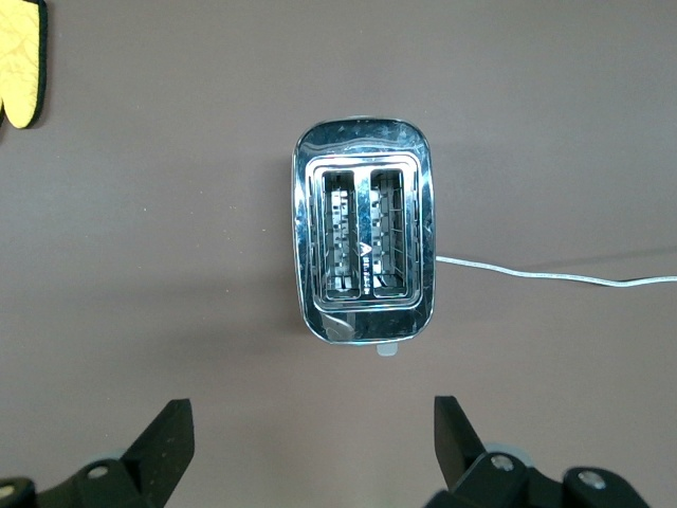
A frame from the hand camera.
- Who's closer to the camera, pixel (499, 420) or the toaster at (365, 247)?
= toaster at (365, 247)
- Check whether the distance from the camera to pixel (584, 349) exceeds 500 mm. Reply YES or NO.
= YES.
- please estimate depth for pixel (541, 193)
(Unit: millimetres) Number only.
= 614
